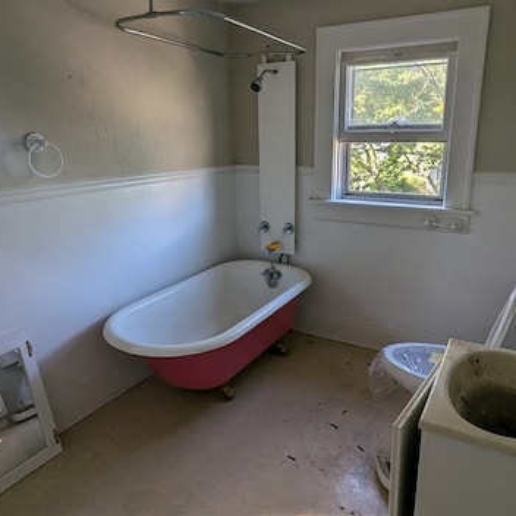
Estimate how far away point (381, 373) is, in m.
2.221
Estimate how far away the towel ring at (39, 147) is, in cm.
182.1
